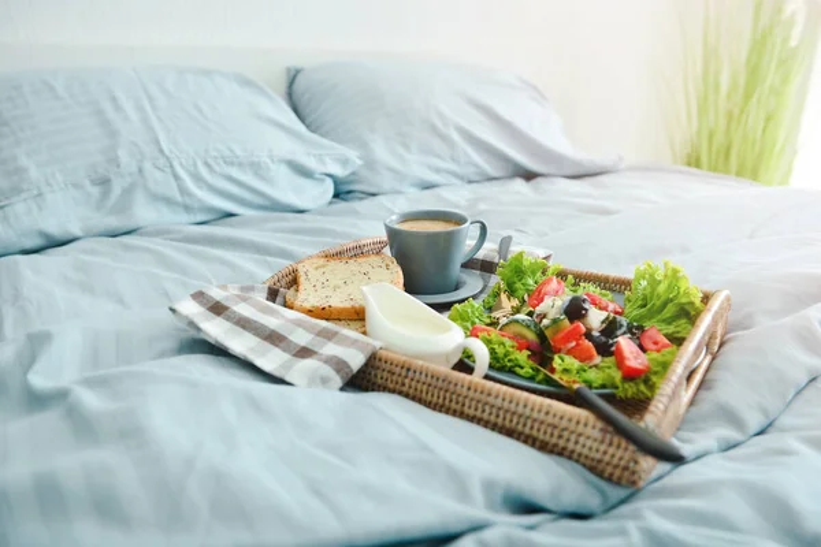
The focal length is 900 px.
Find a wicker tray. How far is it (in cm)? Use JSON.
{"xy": [545, 410], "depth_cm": 69.5}
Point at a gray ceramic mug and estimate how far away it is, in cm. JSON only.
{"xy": [431, 248], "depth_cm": 94.6}
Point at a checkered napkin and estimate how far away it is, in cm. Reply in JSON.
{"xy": [293, 331], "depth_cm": 83.2}
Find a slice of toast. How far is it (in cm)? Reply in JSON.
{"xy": [341, 285], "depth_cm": 94.2}
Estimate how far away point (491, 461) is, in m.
0.68
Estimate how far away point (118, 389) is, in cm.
76.9
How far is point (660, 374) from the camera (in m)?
0.73
